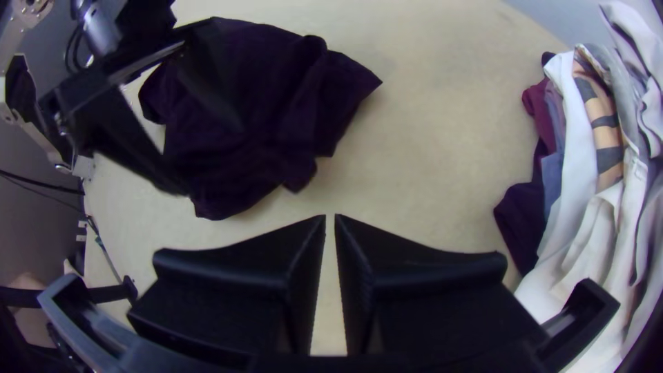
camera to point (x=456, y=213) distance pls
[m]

It's about 0.201m away.

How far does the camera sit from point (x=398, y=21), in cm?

That's 26.0cm.

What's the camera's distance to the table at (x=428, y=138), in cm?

Maybe 22.2cm.

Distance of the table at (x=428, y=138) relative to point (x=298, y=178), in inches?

The distance is about 5.2in.

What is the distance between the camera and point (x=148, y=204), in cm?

Depth: 28.0cm.

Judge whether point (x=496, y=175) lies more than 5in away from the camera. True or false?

true

